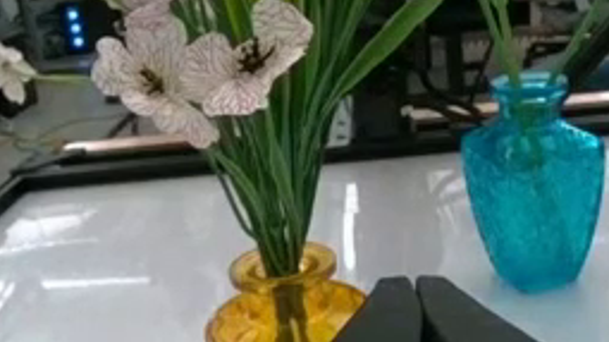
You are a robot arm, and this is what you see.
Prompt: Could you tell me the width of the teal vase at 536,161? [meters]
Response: approx. 0.081 m

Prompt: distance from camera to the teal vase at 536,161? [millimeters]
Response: approx. 455 mm

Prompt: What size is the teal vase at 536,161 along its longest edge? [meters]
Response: approx. 0.134 m

